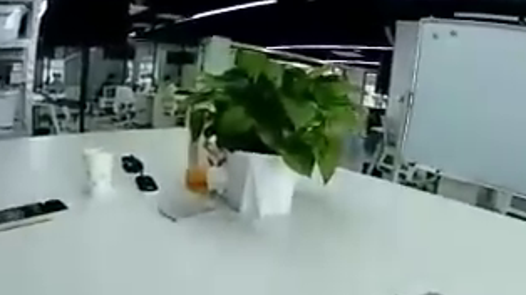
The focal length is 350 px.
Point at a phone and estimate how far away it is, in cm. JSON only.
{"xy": [37, 212], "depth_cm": 54.7}
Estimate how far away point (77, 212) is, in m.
0.606
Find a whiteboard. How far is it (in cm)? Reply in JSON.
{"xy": [506, 94], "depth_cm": 103.6}
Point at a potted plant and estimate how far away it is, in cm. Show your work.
Pixel: (283, 119)
Endpoints: (236, 66), (311, 175)
Apparent span = sqrt((311 - 236)^2 + (175 - 66)^2) = 132 px
Actual span ≈ 25.3 cm
Distance from the camera = focal length * actual span / apparent span = 350 * 25.3 / 132 = 67.1 cm
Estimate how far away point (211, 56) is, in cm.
514.6
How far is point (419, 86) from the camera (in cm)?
127.2
